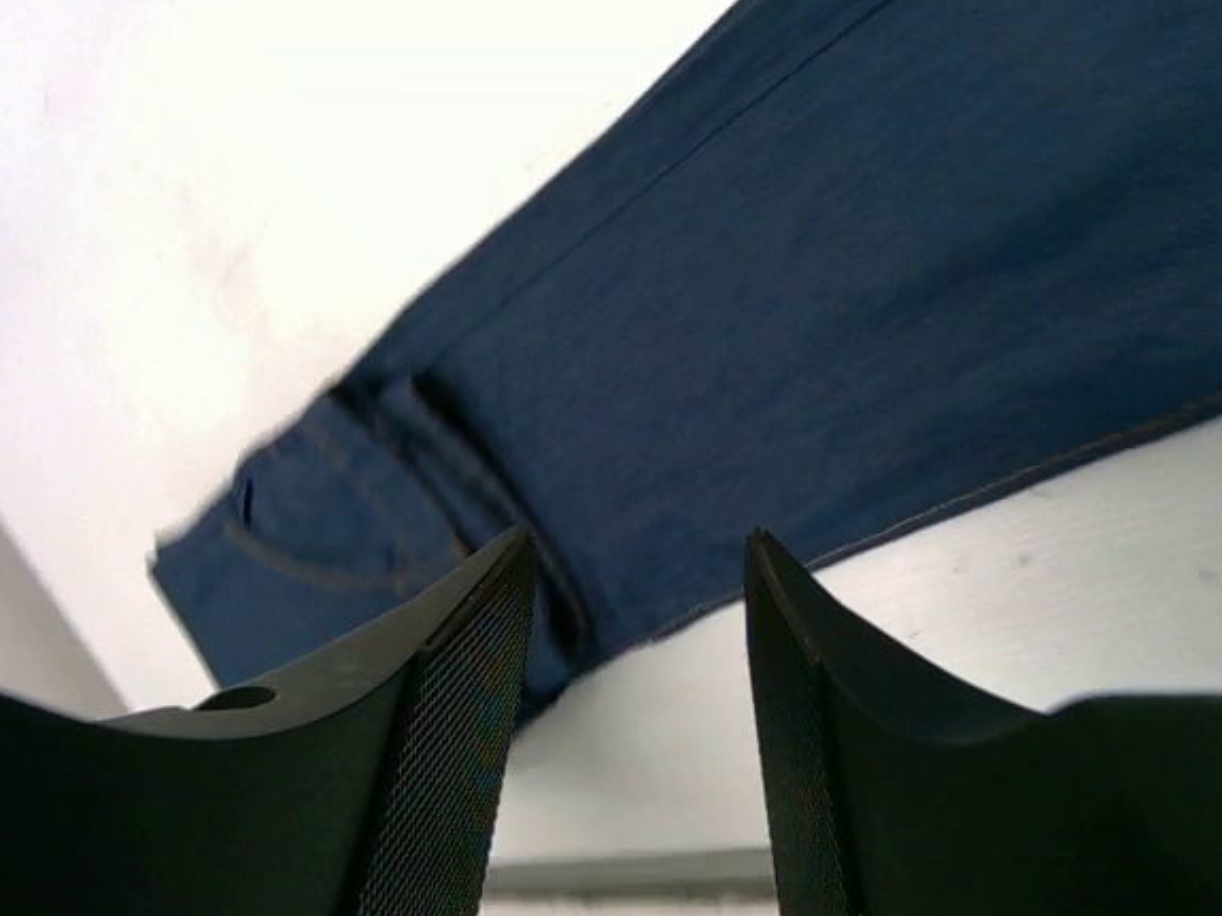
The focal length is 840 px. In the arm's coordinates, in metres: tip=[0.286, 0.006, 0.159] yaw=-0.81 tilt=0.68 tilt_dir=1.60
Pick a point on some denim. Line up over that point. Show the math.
Denim: at (980, 213)
Where the gripper would land: (894, 325)
Offset right in the picture ≈ 0.021 m
Offset up in the picture ≈ 0.038 m
Picture right, in the arm's axes = (cos(yaw), sin(yaw)) = (cos(-0.81), sin(-0.81)) = (0.689, -0.724)
Picture up, in the arm's axes = (-sin(yaw), cos(yaw)) = (0.724, 0.689)
Move = offset right * picture right + offset up * picture up = 0.021 * (0.689, -0.724) + 0.038 * (0.724, 0.689) = (0.042, 0.011) m
Goal = tip + move = (0.286, 0.006) + (0.042, 0.011) = (0.328, 0.017) m
Length of the move = sqrt(0.042^2 + 0.011^2) = 0.043 m
Lined up already (within 0.02 m)? 0.043 >= 0.02, so no
